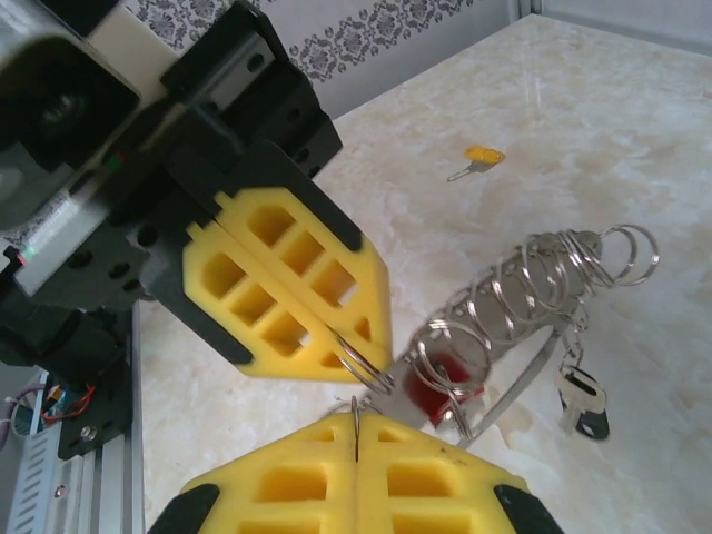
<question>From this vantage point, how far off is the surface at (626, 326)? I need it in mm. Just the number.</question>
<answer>312</answer>
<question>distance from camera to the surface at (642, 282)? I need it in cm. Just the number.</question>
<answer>32.8</answer>
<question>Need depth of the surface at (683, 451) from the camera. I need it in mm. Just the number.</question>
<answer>253</answer>
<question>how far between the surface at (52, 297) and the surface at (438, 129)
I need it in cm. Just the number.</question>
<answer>51.4</answer>
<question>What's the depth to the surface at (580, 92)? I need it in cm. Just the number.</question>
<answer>51.4</answer>
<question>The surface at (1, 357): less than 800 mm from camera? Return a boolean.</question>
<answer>true</answer>
